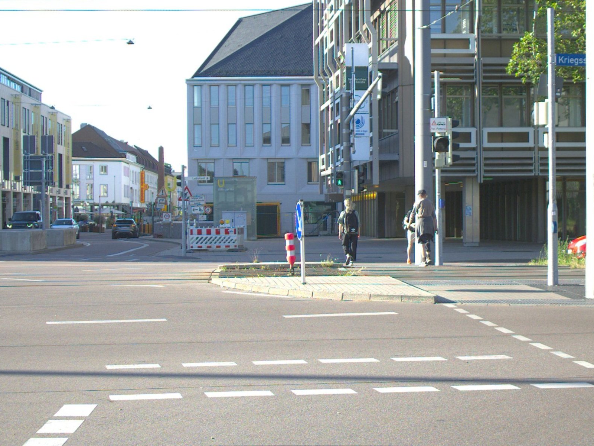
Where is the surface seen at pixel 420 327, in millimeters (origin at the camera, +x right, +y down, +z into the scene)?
(1450, 1215, 14964)

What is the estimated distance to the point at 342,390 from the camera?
1040cm

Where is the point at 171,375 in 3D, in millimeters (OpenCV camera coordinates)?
(-1099, 1323, 11138)

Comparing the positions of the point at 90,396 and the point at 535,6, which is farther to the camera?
the point at 535,6

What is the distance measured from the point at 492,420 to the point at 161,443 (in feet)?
7.87

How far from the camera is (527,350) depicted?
13032 mm

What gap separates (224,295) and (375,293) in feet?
7.67

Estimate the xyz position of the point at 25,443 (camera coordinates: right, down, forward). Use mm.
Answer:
(-1726, 1390, 8070)

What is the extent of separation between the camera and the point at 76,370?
11.5 m

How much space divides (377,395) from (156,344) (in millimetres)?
4136

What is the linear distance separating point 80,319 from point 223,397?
6.12 metres

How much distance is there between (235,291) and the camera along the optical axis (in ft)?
64.7

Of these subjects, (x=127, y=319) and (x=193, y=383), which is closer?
(x=193, y=383)

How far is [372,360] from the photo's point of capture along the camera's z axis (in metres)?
12.2

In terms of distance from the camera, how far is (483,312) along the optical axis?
16.6 metres

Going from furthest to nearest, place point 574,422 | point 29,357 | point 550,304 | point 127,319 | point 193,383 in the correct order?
point 550,304
point 127,319
point 29,357
point 193,383
point 574,422

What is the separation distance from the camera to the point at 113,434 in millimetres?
8401

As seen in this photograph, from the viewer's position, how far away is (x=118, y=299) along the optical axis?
1852 cm

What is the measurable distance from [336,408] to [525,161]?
47.7m

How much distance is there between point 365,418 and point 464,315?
7329 mm

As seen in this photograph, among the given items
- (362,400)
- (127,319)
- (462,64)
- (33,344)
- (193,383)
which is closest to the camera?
(362,400)

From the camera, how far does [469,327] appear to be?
15.0 meters

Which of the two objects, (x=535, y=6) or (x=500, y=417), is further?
(x=535, y=6)
